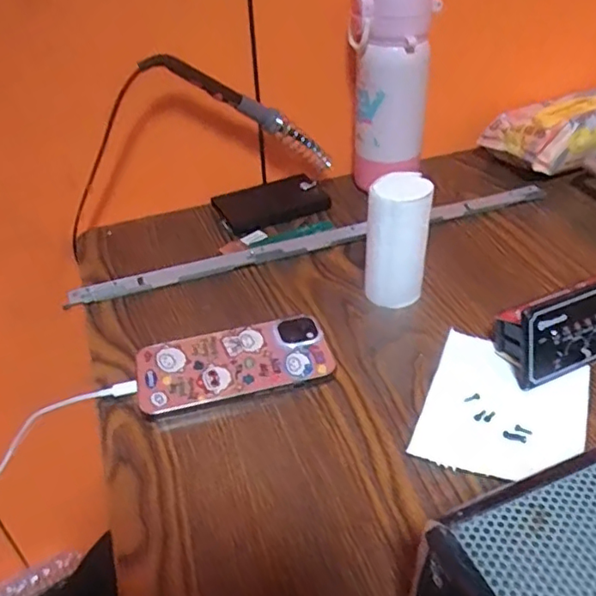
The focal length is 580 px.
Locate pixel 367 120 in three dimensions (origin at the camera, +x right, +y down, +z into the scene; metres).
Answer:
(0.065, -0.166, 0.539)

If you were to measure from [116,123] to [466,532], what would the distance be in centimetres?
37.5

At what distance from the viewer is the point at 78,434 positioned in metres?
0.946

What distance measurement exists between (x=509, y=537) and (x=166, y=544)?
195 millimetres

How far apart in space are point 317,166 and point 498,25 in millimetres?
265

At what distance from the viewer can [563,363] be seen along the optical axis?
15.96 inches

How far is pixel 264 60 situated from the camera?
0.520m

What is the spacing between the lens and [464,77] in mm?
660

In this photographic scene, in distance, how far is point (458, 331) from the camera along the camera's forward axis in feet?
1.446

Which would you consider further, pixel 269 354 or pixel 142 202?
pixel 142 202

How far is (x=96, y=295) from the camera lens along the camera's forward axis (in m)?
0.508

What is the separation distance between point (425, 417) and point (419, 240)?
5.34 inches

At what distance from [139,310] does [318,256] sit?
0.170m

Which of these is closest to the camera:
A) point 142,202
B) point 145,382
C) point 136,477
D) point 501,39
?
point 136,477

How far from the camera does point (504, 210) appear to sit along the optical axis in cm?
57.7

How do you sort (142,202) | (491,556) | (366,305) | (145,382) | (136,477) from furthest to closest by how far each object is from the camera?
(142,202) > (366,305) > (145,382) > (136,477) > (491,556)

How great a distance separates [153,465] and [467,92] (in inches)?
21.52

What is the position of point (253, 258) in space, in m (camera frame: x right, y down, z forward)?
(-0.040, -0.036, 0.518)

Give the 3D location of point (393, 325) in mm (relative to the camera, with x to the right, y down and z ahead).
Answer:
(75, 21, 453)

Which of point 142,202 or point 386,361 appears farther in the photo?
point 142,202

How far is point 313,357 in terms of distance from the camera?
42.1cm

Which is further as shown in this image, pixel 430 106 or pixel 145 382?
pixel 430 106

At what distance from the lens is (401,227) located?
0.427 meters
